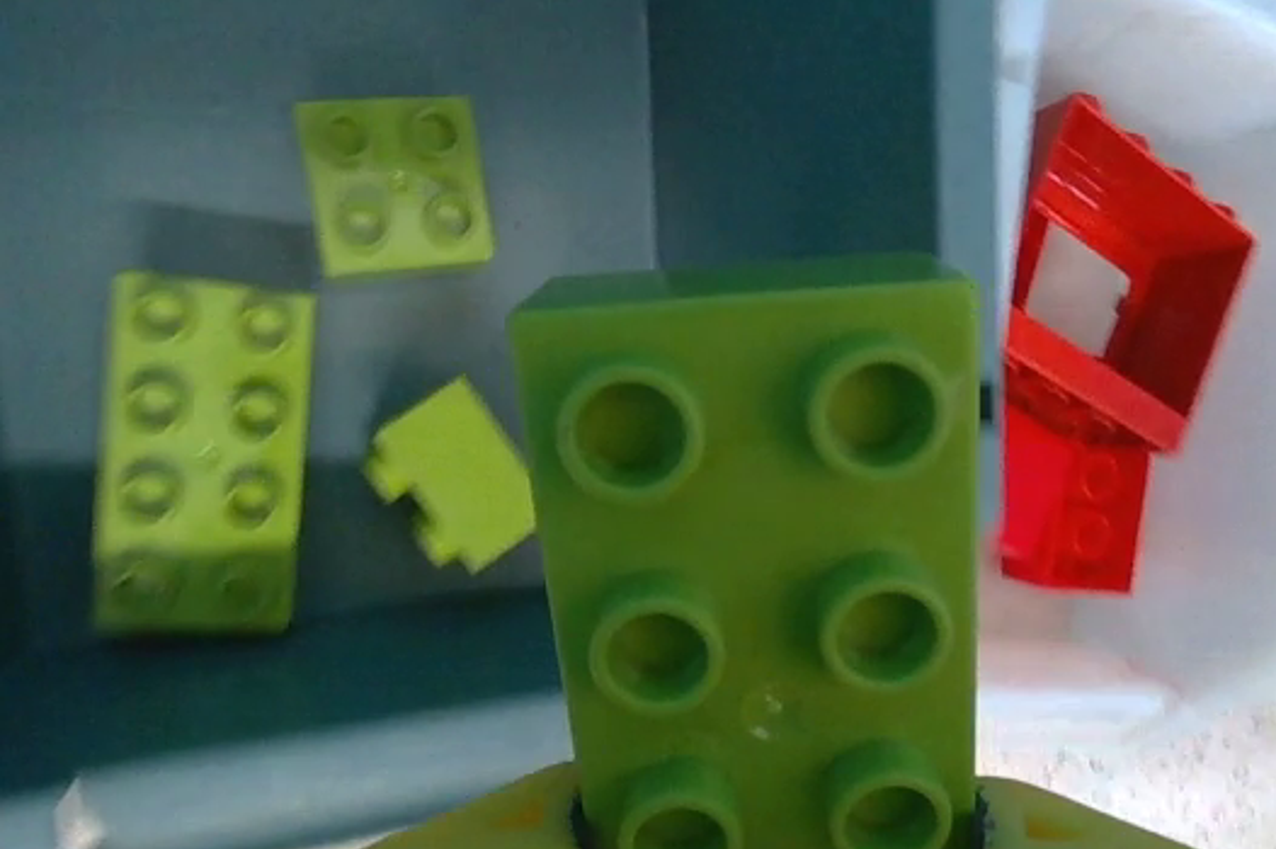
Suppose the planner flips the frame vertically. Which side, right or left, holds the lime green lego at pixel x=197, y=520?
left
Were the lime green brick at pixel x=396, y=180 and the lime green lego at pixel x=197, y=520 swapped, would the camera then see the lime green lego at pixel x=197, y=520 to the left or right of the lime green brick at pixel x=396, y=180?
right
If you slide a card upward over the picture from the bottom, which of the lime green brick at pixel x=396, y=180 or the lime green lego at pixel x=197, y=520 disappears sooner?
the lime green lego
